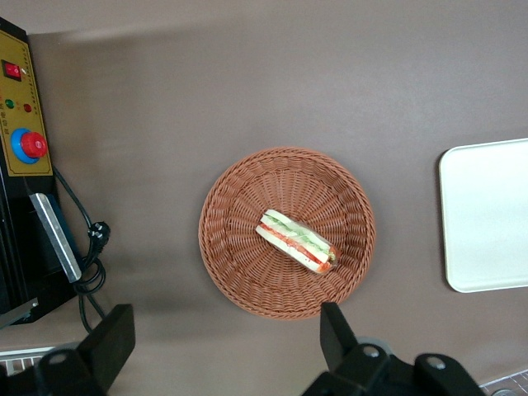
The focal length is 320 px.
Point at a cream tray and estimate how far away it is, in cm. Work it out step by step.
Pixel: (487, 214)
Endpoints: (482, 144), (489, 290)
Span in the image = √((489 − 482)² + (290 − 144)²) = 146 px
Real span ≈ 26.6 cm
Distance from the camera = focal length × real span ÷ span in the image = 320 × 26.6 ÷ 146 = 58.3 cm
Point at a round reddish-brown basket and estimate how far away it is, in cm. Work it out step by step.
Pixel: (235, 272)
Endpoints: (210, 274), (363, 192)
Span in the image = √((363 − 210)² + (274 − 192)²) = 174 px
Real span ≈ 29.0 cm
Distance from the camera = focal length × real span ÷ span in the image = 320 × 29.0 ÷ 174 = 53.3 cm
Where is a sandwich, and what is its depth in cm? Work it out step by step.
Pixel: (297, 241)
Endpoints: (288, 255), (306, 227)
Span in the image = √((306 − 288)² + (255 − 227)²) = 33 px
Real span ≈ 5.2 cm
Distance from the camera = focal length × real span ÷ span in the image = 320 × 5.2 ÷ 33 = 50.4 cm
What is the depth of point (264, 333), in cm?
60.9
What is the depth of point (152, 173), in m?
0.586
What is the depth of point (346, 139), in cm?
56.6
